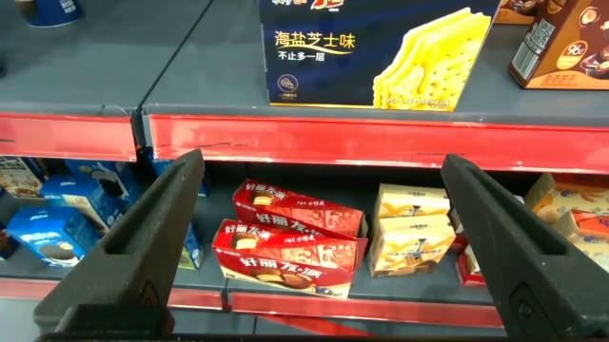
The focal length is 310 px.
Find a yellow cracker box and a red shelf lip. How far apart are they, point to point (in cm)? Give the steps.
Yellow cracker box: at (413, 238), depth ~ 50.4 cm
Red shelf lip: at (271, 139), depth ~ 27.6 cm
Difference in the image plane ~ 25.0 cm
Depth difference = 50.4 - 27.6 = 22.8 cm
Total distance = sqrt(difference in the image plane**2 + depth difference**2) = sqrt(25.0**2 + 22.8**2) = 33.8 cm
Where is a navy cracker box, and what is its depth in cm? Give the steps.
Location: (363, 53)
Edge pixels: (265, 55), (477, 55)
Size in pixels = 477 - 265 = 212 px
Actual size ~ 15.9 cm
Distance from the camera = focal length * actual size / size in pixels = 310 * 15.9 / 212 = 23.2 cm
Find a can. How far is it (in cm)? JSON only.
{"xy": [48, 13], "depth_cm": 38.4}
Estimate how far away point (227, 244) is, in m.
0.531
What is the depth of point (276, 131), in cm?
27.2
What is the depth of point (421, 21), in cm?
21.4
